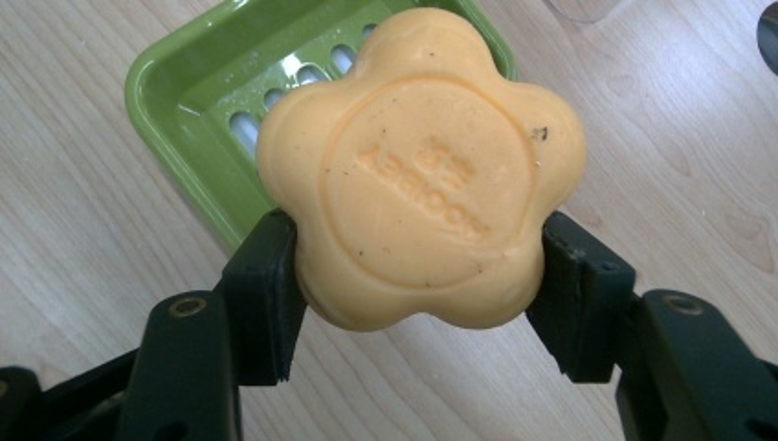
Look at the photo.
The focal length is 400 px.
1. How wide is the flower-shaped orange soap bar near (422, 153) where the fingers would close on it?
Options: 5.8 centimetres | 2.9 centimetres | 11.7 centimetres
5.8 centimetres
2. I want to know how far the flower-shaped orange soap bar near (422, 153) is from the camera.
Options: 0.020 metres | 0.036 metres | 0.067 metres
0.067 metres
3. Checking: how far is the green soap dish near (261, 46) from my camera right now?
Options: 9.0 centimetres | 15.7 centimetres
15.7 centimetres
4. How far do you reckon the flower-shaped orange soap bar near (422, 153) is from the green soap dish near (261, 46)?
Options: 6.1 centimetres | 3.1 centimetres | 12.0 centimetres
12.0 centimetres
